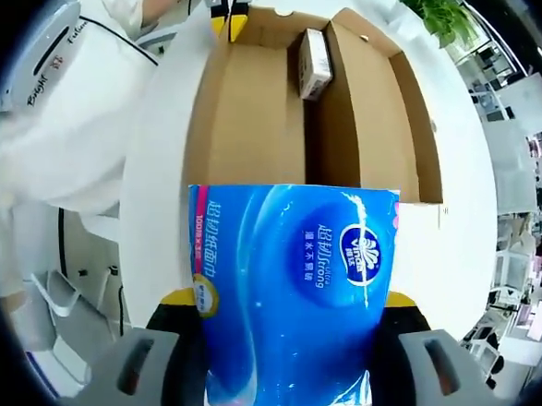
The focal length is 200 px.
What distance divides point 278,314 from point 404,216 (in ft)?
1.034

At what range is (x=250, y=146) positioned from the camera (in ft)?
0.795

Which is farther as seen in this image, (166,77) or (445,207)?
(445,207)

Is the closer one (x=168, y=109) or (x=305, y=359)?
(x=305, y=359)

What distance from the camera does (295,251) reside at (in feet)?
0.220

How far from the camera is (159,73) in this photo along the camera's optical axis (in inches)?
9.32

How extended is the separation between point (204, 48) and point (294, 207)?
1.181ft

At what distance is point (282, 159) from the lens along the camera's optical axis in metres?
0.247

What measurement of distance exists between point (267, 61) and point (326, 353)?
1.196 ft

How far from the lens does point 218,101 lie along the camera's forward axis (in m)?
0.242

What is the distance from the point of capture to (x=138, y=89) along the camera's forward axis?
0.742ft

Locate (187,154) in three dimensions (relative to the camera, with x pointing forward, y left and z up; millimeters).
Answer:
(234, 110, 63)

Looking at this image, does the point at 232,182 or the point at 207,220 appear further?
the point at 232,182

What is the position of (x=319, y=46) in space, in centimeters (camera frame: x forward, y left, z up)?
(20.8, -6.7, 22.8)

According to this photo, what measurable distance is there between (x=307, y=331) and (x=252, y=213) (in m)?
0.050

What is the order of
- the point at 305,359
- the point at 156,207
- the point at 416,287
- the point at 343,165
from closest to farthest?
1. the point at 305,359
2. the point at 343,165
3. the point at 156,207
4. the point at 416,287

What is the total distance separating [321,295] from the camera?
0.063m

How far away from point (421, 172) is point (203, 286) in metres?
0.306

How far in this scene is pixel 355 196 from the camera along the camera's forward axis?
71 millimetres

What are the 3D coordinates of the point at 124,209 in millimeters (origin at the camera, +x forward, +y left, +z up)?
(212, 202, -9)

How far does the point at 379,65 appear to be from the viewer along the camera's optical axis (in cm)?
22.5

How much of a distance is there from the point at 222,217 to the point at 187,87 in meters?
0.275

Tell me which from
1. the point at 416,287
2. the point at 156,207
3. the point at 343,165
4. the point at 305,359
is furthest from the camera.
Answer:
the point at 416,287
